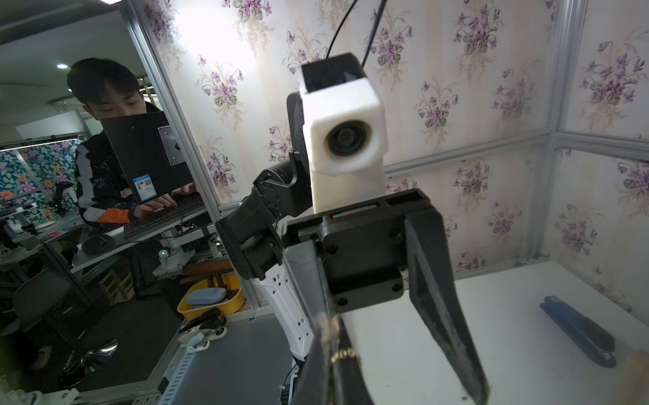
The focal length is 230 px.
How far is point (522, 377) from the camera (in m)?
0.494
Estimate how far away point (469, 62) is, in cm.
60.8
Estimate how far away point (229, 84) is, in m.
0.597
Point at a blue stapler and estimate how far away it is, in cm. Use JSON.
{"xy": [596, 342], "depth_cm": 48.7}
